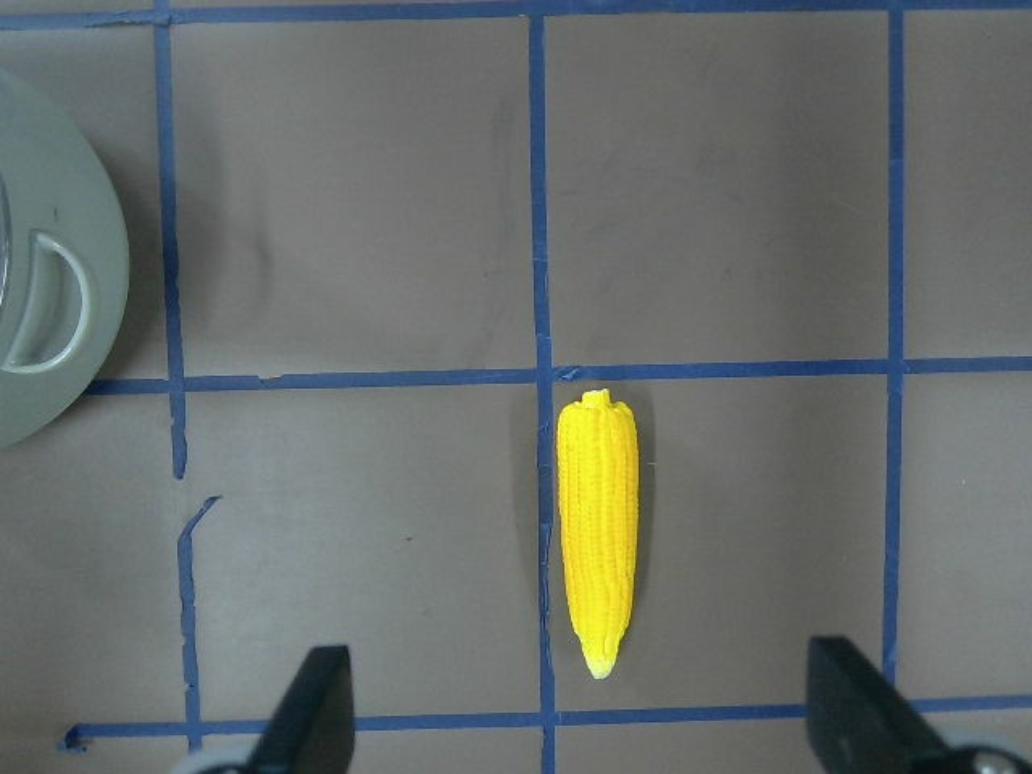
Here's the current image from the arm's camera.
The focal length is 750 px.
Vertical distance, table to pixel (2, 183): 0.134 m
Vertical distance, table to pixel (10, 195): 0.131 m
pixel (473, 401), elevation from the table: 0.000 m
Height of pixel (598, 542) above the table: 0.043 m
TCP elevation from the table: 0.341 m
